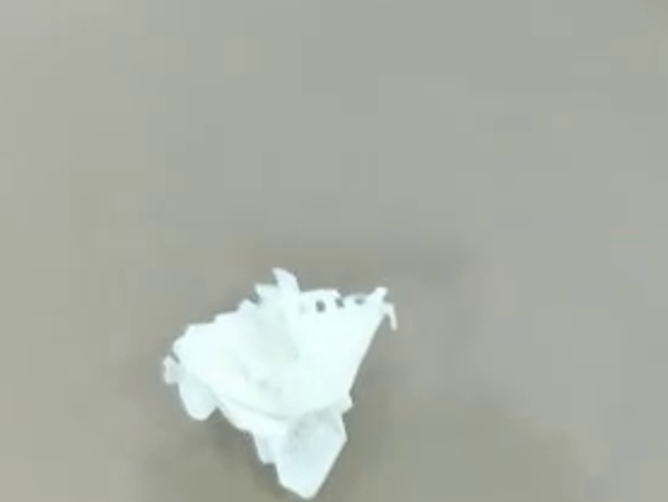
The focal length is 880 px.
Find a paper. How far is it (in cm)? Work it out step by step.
Position in the image: (273, 365)
Endpoints: (216, 317), (350, 398)
Span in the image = √((350 − 216)² + (398 − 317)²) = 157 px
True span ≈ 5.5 cm
Distance = focal length × true span / span in the image = 880 × 5.5 / 157 = 30.8 cm
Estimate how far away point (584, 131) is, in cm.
33.7
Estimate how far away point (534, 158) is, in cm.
33.5
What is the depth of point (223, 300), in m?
0.326
